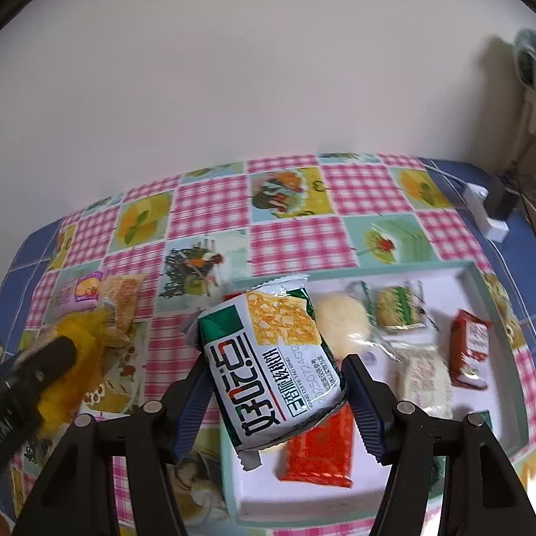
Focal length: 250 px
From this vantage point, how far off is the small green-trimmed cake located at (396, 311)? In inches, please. 8.9 in
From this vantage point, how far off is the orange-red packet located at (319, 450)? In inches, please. 6.9 in
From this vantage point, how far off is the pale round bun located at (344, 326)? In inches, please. 8.1 in
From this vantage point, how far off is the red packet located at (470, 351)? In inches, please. 7.4 in
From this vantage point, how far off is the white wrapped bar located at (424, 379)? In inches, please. 7.4 in
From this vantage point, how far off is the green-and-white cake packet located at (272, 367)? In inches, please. 3.8 in
